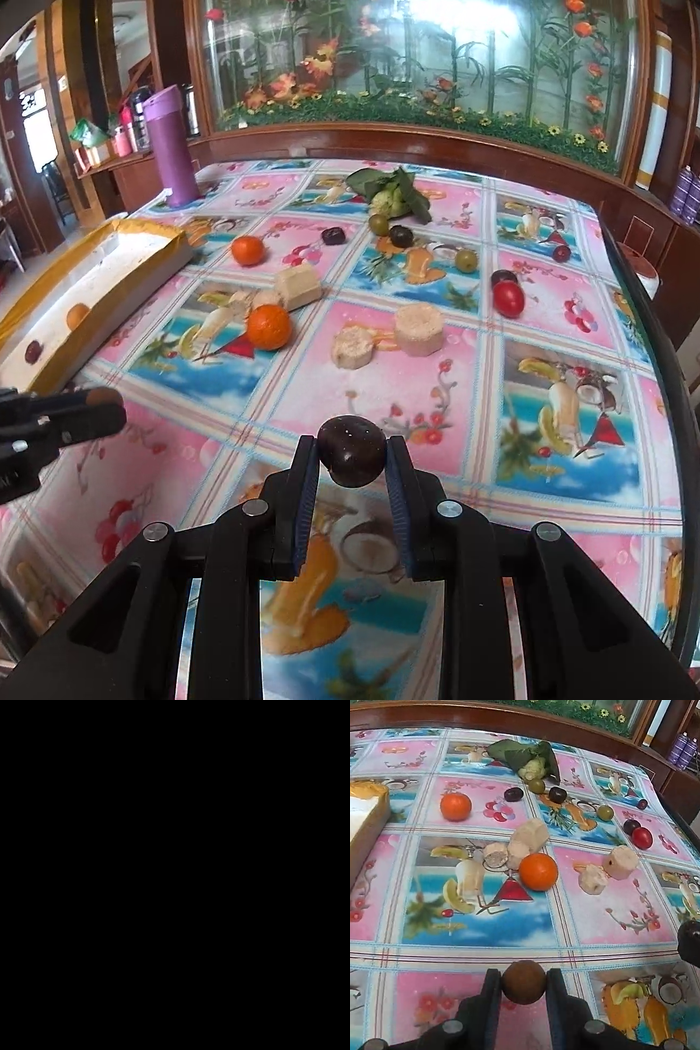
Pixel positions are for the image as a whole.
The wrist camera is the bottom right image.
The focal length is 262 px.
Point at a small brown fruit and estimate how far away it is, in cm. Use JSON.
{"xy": [525, 983], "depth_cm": 10.8}
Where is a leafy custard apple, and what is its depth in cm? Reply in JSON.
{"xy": [533, 765], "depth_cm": 36.0}
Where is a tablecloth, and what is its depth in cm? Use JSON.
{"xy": [611, 922], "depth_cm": 24.0}
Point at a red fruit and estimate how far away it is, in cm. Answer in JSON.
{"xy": [641, 838], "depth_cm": 33.0}
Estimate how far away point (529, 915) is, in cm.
22.2
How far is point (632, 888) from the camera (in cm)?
28.2
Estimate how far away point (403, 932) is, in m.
0.18
